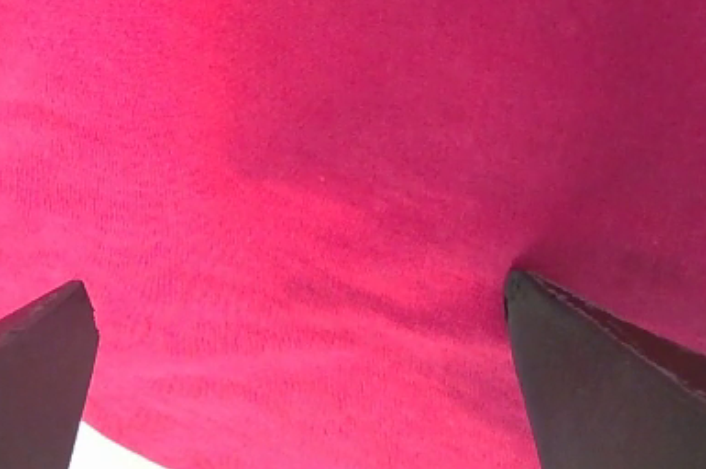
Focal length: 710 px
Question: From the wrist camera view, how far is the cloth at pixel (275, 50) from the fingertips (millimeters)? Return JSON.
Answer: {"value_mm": 51}

